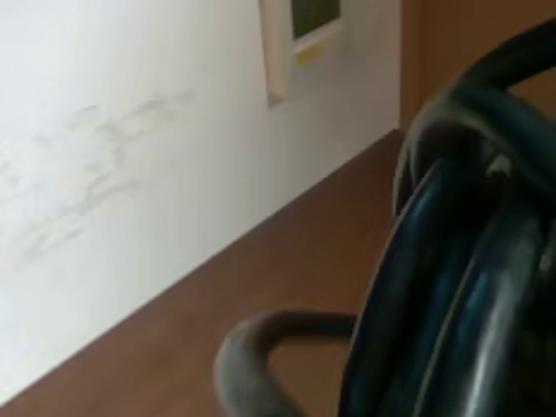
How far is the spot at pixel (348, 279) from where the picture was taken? 768 millimetres
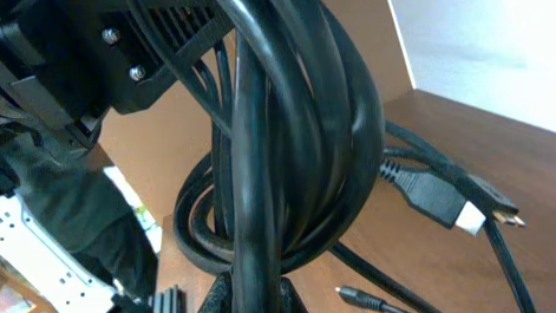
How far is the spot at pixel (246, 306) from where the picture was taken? 69 millimetres
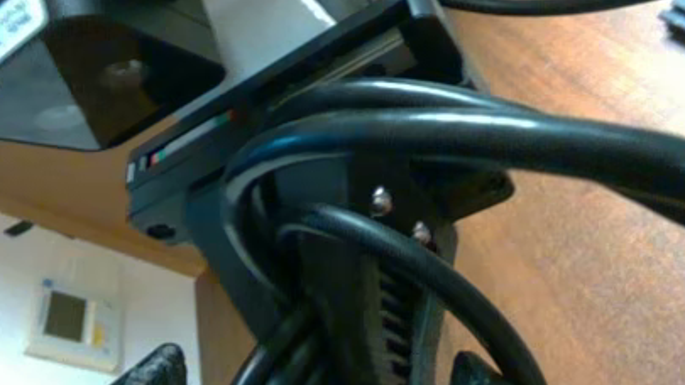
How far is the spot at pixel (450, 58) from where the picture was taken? 132 millimetres
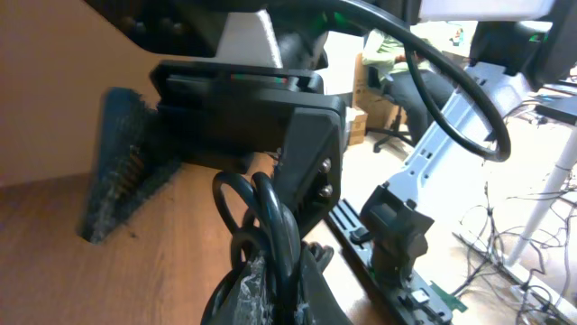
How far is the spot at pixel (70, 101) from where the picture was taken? 700 millimetres
